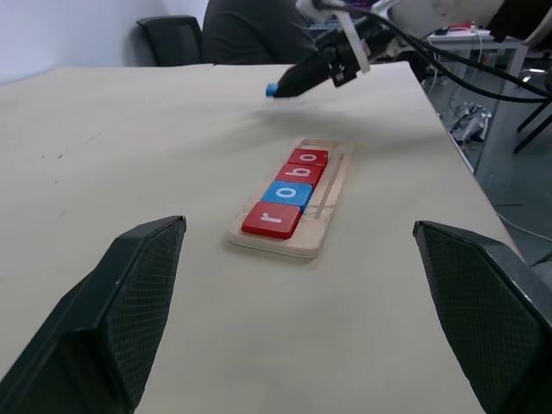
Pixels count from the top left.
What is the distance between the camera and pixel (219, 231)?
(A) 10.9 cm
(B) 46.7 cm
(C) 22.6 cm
(C) 22.6 cm
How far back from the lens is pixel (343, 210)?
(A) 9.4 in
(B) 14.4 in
(A) 9.4 in
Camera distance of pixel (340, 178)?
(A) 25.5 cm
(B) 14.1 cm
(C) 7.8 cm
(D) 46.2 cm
(A) 25.5 cm
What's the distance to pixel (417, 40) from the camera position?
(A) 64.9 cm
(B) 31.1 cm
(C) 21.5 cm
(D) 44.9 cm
(B) 31.1 cm
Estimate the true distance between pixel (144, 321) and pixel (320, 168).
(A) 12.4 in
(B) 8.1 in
(B) 8.1 in
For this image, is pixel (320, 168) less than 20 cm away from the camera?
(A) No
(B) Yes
(A) No
